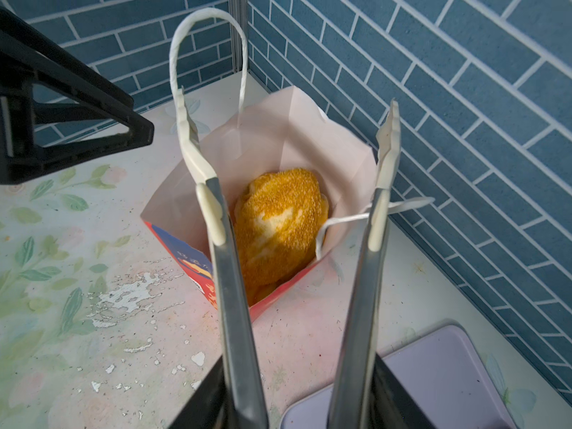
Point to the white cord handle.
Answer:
(411, 203)

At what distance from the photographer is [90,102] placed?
6.31 inches

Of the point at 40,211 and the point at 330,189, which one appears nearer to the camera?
the point at 330,189

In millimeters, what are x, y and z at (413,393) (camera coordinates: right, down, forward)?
(218, 287, 394)

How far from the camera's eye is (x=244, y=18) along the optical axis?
60.2 centimetres

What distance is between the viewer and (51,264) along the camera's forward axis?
0.419 m

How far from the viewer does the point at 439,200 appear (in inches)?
17.48

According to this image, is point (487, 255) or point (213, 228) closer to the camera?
point (213, 228)

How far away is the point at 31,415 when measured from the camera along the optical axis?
33.5cm

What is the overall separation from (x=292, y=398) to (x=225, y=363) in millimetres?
389

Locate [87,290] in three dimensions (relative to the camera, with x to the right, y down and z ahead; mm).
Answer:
(-330, 118, 409)

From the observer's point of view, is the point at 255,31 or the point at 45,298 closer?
the point at 45,298

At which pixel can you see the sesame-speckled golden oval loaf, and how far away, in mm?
(280, 226), 270 mm

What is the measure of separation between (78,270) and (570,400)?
0.945 metres

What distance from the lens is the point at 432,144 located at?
1.321 feet

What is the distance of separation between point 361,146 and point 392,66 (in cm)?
22.4

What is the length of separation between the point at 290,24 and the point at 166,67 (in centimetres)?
30.6

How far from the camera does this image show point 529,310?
0.414 m

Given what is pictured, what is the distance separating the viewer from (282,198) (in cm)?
27.5
